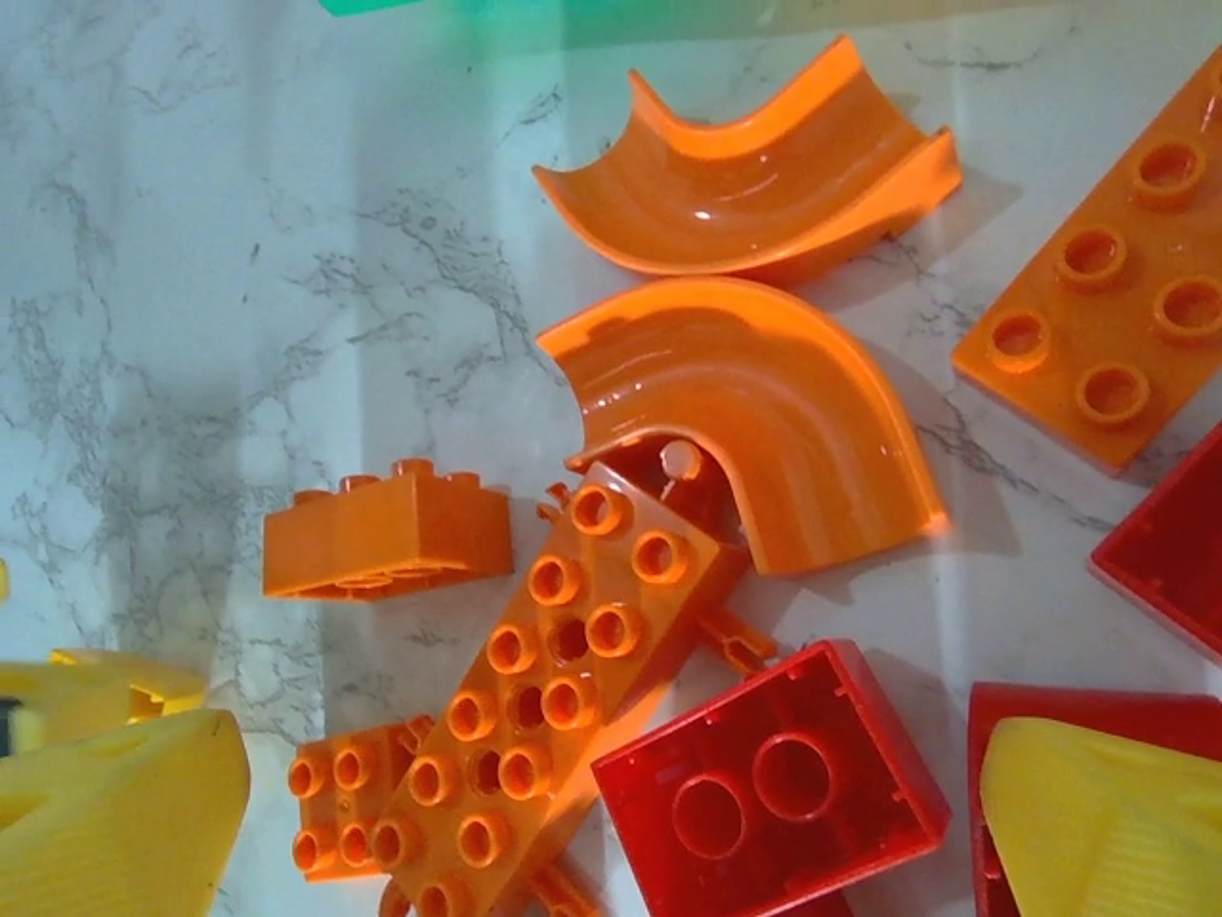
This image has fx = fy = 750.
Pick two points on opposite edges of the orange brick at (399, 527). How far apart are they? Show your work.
True size ≈ 5.6 cm
Edge pixels: (264, 553), (508, 507)
Size in the image = √((508 − 264)² + (553 − 507)²) = 248 px
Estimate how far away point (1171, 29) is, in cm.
12.8
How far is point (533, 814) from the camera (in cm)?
14.0
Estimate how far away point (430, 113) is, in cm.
22.0
